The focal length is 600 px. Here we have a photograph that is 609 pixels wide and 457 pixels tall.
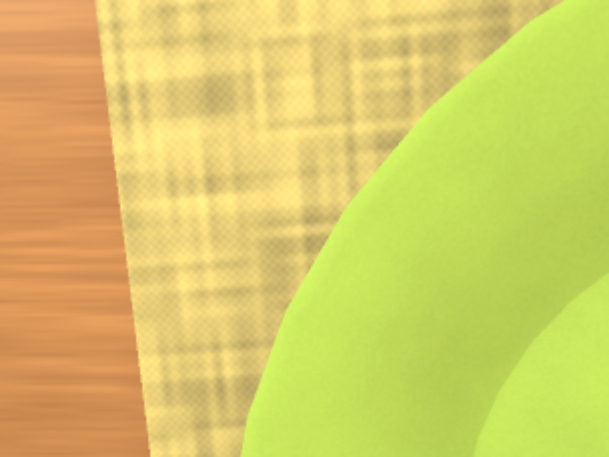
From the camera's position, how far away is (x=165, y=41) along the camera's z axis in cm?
11.8

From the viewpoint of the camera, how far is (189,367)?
0.119 meters

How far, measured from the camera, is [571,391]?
11.8cm

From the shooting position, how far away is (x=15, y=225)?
0.118m

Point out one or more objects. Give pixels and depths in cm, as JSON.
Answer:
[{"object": "plate", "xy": [607, 353], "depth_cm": 11.8}]

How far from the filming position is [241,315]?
119mm
